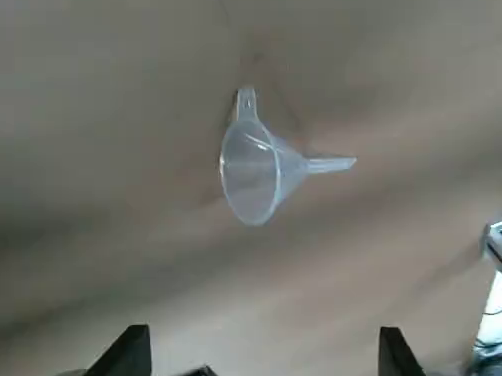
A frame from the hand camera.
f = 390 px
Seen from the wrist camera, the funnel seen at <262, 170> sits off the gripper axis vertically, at 5.7 cm up.
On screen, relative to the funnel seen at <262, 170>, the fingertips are lower.
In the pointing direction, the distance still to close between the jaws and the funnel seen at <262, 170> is 23.0 cm.
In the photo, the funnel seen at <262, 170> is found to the left of the gripper.
